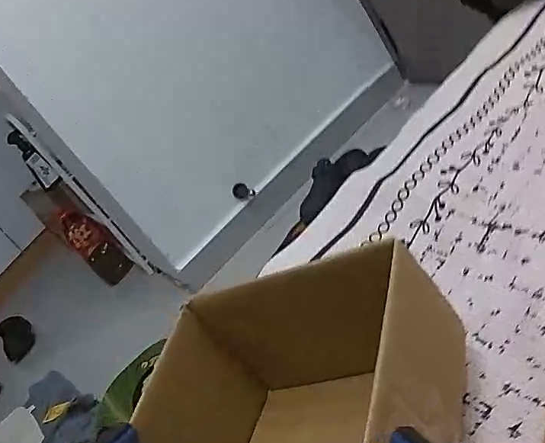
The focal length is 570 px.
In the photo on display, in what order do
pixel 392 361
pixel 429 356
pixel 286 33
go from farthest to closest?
pixel 286 33
pixel 429 356
pixel 392 361

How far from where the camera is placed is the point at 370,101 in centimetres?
162.2

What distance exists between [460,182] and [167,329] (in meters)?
1.082

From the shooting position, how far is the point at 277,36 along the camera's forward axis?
1453 mm

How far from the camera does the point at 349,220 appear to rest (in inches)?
18.32

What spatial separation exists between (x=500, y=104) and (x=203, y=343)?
0.326m

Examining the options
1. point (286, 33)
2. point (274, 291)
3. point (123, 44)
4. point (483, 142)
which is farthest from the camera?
point (286, 33)

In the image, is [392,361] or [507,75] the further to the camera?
[507,75]

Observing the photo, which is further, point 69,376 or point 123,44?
point 69,376

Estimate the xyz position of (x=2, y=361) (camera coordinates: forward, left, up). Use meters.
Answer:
(1.791, 0.947, -0.467)

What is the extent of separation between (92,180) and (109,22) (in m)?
0.374

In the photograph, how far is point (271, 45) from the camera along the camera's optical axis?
1447 millimetres

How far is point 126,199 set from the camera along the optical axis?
4.346 feet

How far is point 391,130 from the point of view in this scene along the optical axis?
4.979ft

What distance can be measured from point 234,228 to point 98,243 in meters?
0.472

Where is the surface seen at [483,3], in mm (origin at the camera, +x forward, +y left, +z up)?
(631, -256, 274)

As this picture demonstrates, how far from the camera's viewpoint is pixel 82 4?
46.75 inches

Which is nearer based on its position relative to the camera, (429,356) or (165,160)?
(429,356)

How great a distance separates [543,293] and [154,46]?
1.174m

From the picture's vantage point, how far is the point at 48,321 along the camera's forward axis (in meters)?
1.831

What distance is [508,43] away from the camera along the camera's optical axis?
53.0 centimetres

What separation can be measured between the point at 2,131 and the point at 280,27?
53.54 inches

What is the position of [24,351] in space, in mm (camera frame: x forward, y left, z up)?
(1719, 823, -411)
